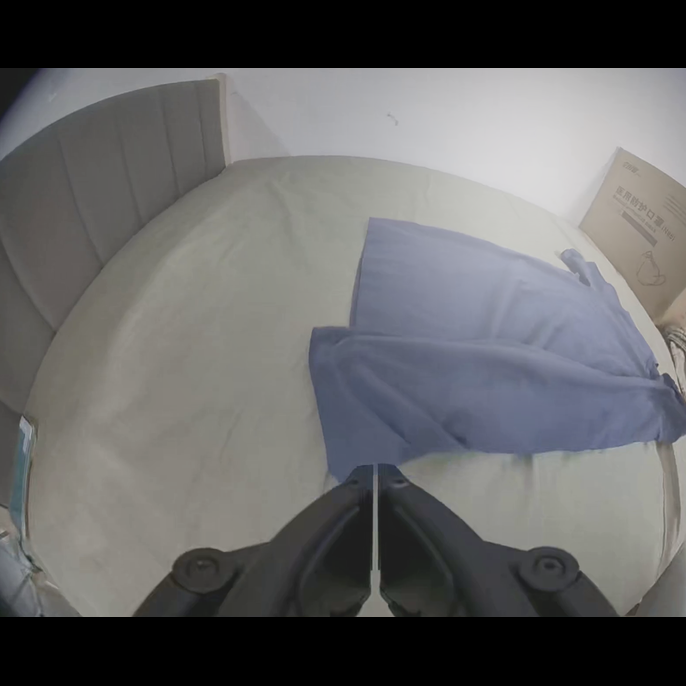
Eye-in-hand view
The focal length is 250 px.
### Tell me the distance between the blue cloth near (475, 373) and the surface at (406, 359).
2.7 inches.

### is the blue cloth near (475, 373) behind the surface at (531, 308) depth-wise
No.

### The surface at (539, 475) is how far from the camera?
5.8 inches.

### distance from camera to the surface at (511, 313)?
10.5 inches.

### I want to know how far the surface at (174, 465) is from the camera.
5.9 inches.

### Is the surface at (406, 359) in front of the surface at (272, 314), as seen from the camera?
Yes.

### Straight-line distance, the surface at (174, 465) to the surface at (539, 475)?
11.9 inches.

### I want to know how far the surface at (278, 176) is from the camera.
21.8 inches.

